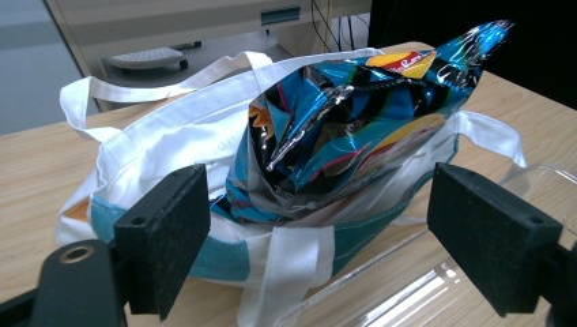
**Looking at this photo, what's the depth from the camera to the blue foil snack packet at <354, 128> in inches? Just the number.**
5.2

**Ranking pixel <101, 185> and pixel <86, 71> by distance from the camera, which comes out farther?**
pixel <86, 71>

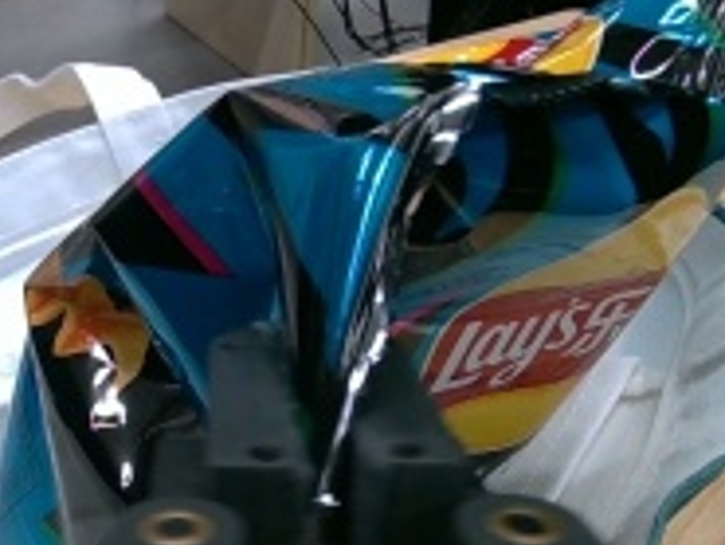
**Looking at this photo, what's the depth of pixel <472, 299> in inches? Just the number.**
5.1

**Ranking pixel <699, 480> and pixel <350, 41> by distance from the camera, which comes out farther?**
pixel <350, 41>

